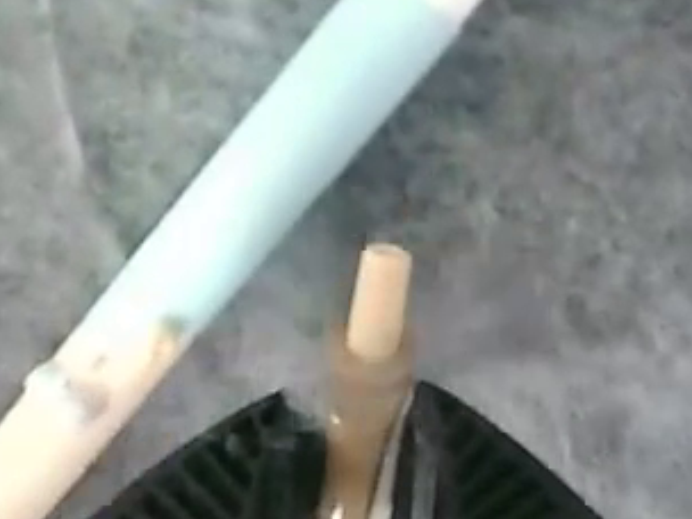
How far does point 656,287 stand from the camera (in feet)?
0.413

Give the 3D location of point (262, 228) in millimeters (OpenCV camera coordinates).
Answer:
(-10, -4, 124)

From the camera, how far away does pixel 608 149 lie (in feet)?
0.397

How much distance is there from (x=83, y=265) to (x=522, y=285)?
57 millimetres

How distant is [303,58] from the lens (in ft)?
0.378

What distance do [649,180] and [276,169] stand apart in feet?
0.147

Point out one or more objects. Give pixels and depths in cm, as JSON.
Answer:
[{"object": "tan pen", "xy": [369, 306], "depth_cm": 12.4}]

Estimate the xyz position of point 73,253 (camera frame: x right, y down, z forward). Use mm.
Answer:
(-35, -1, 136)

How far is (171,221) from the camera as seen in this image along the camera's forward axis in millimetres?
125

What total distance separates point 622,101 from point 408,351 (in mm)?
40

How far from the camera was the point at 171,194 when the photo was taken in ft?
0.430

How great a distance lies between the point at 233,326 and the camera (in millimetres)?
135

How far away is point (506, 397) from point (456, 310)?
0.045 ft

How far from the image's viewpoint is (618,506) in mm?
137

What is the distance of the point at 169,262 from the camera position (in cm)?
12.6
